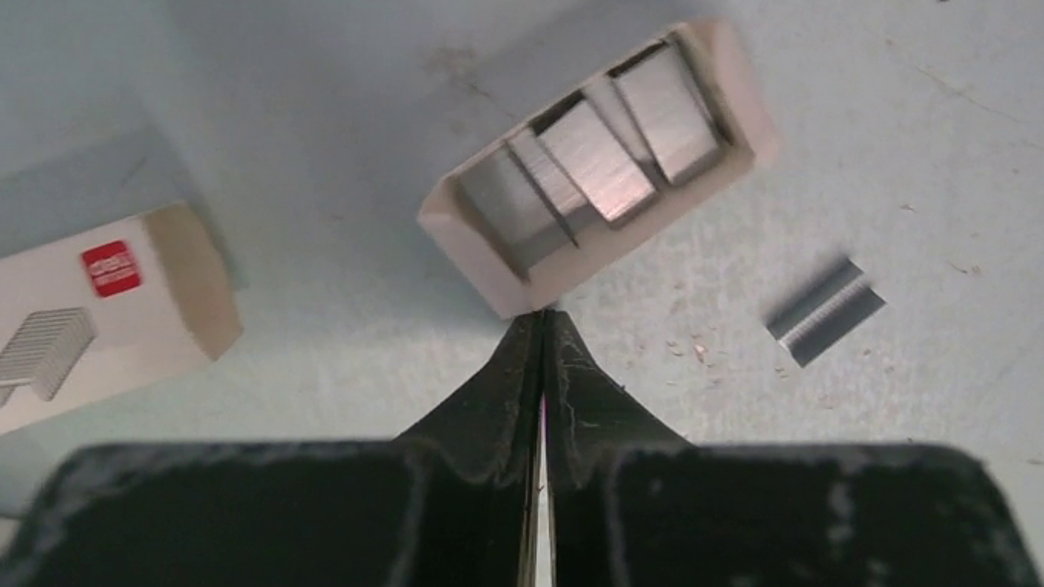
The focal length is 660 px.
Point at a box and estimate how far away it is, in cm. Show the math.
Pixel: (74, 321)
Opposite edges: (31, 250), (82, 403)
Size in the image = √((82 − 31)² + (403 − 250)²) = 161 px
Real size ≈ 2.8 cm
Distance from the camera = focal length × real size ÷ size in the image = 660 × 2.8 ÷ 161 = 11.5 cm
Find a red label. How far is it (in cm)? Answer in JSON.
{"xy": [109, 262], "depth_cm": 11.1}
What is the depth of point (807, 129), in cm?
14.2
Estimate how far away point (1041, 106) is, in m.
0.15
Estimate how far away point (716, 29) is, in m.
0.12
